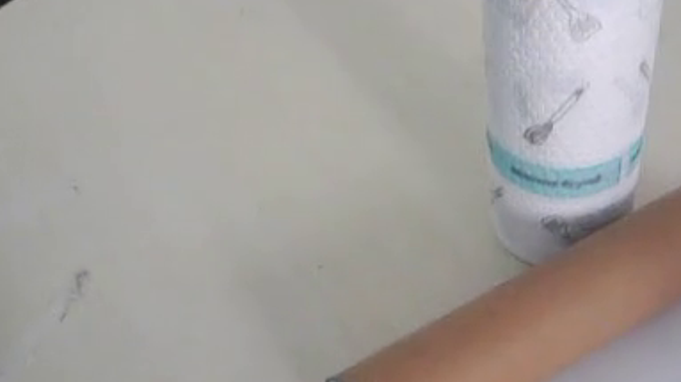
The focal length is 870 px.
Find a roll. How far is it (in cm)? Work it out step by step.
Location: (578, 25)
Endpoints: (484, 63), (653, 63)
Size in the image = 653 − 484 = 169 px
Physical size ≈ 7.9 cm
Distance from the camera = focal length × physical size / size in the image = 870 × 7.9 / 169 = 40.7 cm
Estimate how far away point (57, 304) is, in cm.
49.3
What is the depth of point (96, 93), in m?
0.63
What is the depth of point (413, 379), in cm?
38.9
